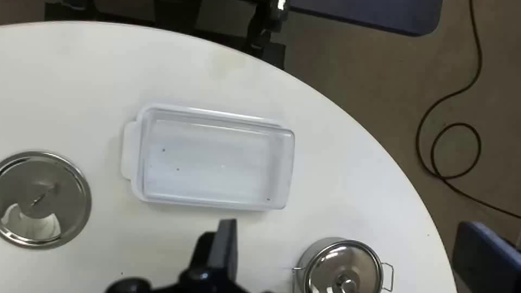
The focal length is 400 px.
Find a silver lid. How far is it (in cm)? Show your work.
Pixel: (37, 193)
Edges: (36, 151), (36, 248)
Size in pixels = 248 - 151 = 97 px
Real size: about 9.6 cm
Depth = focal length * real size / size in pixels = 400 * 9.6 / 97 = 39.6 cm
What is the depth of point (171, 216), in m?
0.432
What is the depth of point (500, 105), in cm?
135.8
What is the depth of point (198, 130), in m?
0.420
